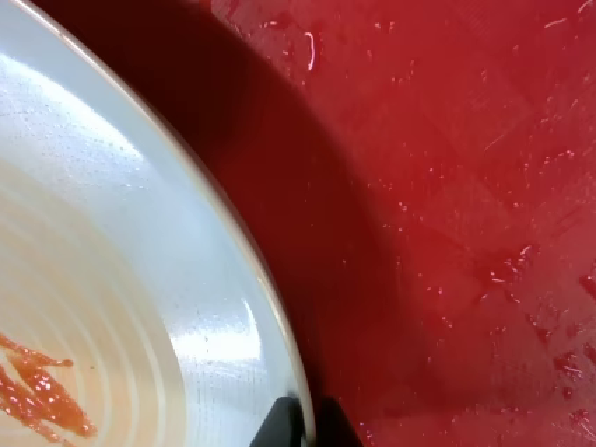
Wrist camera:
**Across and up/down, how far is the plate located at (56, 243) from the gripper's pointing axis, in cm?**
left by 5.2 centimetres, up by 3.3 centimetres

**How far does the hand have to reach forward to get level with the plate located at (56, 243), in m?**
0.014 metres

